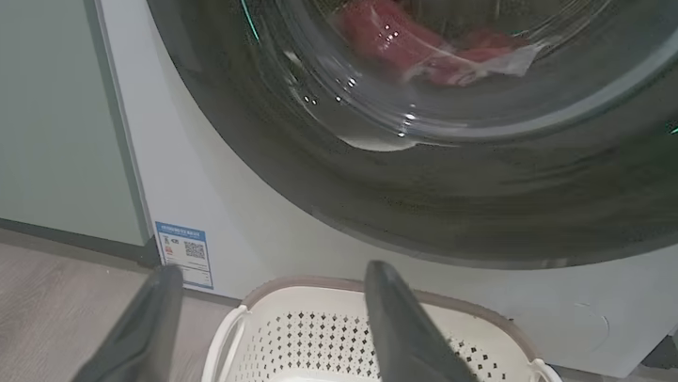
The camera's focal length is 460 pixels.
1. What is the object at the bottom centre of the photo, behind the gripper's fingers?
It is a cream basket with a perforated pattern and a brownish rim.
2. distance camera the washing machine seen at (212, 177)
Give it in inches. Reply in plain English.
The distance between the lens and the washing machine seen at (212, 177) is 20.3 inches.
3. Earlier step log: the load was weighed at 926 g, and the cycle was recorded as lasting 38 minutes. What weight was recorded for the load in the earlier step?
The load was recorded as weighing 926 g.
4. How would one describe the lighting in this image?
Dim and rather muted.
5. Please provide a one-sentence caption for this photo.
A gripper is positioned above a laundry basket in front of a front-loading washing machine with a red item inside.
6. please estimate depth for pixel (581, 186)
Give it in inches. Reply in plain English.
Measured from the camera, pixel (581, 186) is 15.7 inches away.
